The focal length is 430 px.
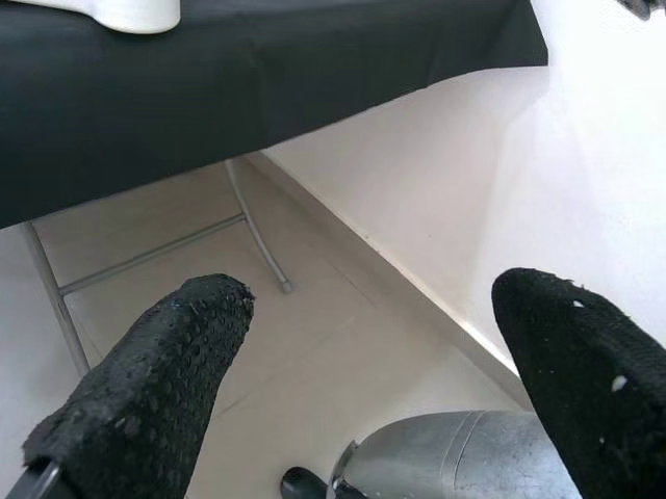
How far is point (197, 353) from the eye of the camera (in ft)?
0.243

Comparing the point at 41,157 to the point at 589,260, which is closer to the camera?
the point at 41,157

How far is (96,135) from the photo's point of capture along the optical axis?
27.6cm

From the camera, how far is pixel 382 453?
364 mm

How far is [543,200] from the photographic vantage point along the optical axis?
2.441ft

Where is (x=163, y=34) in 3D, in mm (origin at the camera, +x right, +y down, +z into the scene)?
(-115, -141, 278)

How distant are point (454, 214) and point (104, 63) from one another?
2.507 ft

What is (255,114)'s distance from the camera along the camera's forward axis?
34.1cm

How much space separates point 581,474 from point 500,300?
0.127ft

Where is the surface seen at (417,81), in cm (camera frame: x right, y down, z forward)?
(8.8, -18.1, 45.7)

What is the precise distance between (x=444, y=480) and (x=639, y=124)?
563mm

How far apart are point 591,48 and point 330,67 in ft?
1.432

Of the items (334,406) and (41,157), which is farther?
(334,406)

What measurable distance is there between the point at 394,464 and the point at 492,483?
0.334ft

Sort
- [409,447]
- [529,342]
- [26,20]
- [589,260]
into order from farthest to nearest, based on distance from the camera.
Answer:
[589,260], [409,447], [26,20], [529,342]

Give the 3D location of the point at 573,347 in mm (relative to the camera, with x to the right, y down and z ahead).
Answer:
(41, 17, 72)

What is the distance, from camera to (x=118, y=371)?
61 millimetres

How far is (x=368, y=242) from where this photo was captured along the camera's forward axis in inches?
46.06

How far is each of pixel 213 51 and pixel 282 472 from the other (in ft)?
2.559

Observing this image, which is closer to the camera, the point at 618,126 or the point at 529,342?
the point at 529,342

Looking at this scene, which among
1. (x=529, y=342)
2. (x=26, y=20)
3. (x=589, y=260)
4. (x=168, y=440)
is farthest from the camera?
(x=589, y=260)

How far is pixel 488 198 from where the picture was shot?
82.9 centimetres

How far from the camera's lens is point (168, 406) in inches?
2.54
